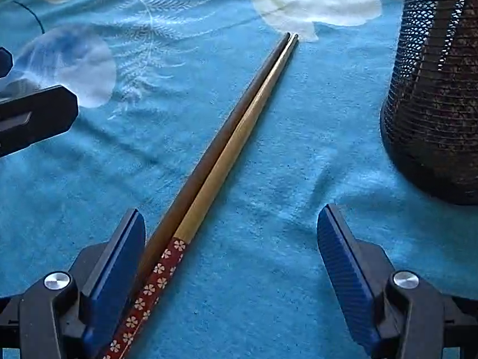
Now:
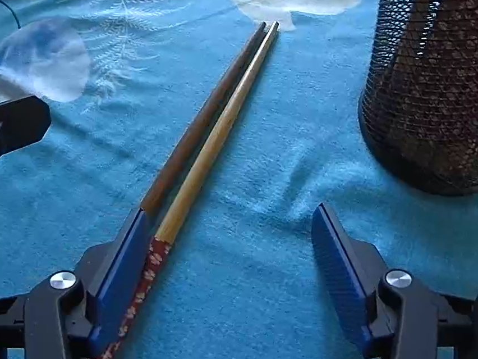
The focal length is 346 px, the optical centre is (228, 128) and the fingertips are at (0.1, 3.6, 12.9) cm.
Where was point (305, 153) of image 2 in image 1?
[328, 161]
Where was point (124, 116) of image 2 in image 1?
[151, 122]
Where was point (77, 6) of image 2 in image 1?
[101, 12]
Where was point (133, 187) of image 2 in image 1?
[160, 193]
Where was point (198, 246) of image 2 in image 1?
[223, 250]
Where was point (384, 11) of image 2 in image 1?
[407, 26]
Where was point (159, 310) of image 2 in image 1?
[184, 311]
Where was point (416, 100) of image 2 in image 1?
[436, 112]
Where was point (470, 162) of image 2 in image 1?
out of view
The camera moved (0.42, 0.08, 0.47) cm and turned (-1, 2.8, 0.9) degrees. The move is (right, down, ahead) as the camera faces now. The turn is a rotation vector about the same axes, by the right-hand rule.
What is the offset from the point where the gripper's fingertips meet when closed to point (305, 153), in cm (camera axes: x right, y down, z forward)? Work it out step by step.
Match in image 1: (328, 161)
Lens distortion: small
Corrected for the turn = (328, 161) rotated by (1, -2.8, -0.9) degrees = (310, 153)
Disparity in x = 310 - 305 = 5 px, too small to triangulate
Estimated depth ~ 14.7 cm
Right of the camera = (x - centre x) * depth / focal length = (305 - 228) * 14.7 / 346 = 3.3 cm
Down from the camera = (y - centre y) * depth / focal length = (153 - 128) * 14.7 / 346 = 1.1 cm
From the fingertips = (right, down, depth) - fingertips = (3.3, 1.1, 14.7) - (0.1, 3.6, 12.9) = (3.2, -2.5, 1.8) cm
Is that point where the fingertips would close? no
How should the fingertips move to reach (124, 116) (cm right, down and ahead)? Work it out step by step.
Match in image 1: (151, 122)
Lens distortion: small
Corrected for the turn = (151, 122) rotated by (1, -2.8, -0.9) degrees = (133, 117)
Disparity in x = 133 - 124 = 9 px, too small to triangulate
Estimated depth ~ 17.7 cm
Right of the camera ~ -5.5 cm
Down from the camera ~ -0.7 cm
From the fingertips = (right, down, depth) - fingertips = (-5.5, -0.7, 17.7) - (0.1, 3.6, 12.9) = (-5.6, -4.3, 4.8) cm
Is that point where the fingertips would close? no
